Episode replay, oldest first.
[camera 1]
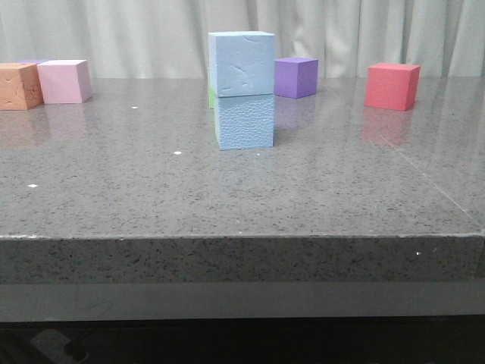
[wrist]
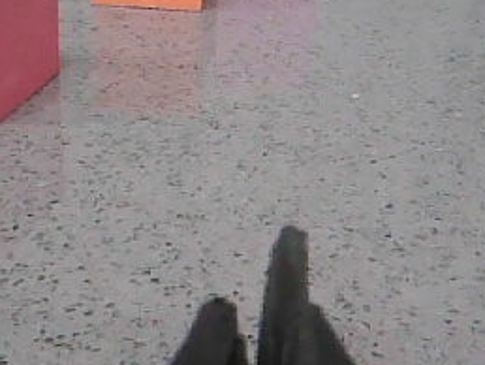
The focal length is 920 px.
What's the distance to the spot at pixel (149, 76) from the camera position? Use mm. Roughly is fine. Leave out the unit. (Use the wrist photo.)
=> 411
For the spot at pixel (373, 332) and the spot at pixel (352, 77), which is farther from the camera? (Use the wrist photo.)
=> spot at pixel (352, 77)
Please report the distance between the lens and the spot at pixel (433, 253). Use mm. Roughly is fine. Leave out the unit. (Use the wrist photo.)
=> 294
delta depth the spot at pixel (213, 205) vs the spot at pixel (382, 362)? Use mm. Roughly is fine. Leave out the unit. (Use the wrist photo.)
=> 68
